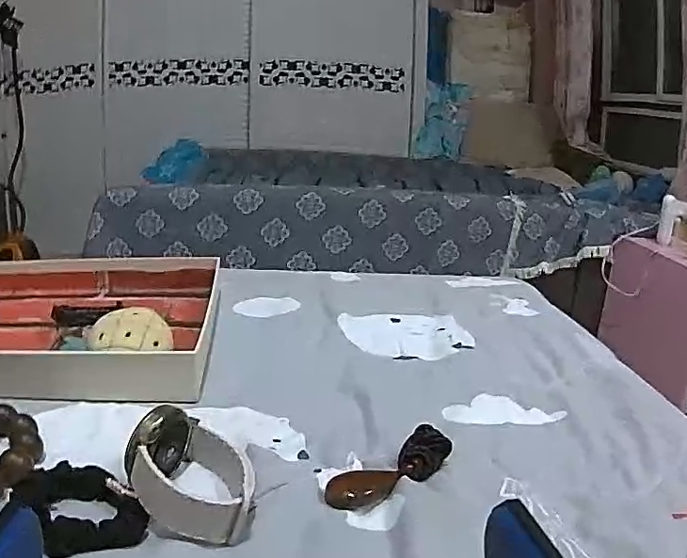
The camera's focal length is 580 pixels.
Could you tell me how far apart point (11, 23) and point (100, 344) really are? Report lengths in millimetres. 3187
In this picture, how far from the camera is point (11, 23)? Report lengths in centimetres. 263.8
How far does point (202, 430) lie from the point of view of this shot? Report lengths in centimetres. 28.5
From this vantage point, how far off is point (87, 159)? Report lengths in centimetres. 338.2
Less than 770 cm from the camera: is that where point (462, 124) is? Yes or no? Yes.
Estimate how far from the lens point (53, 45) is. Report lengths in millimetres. 3163
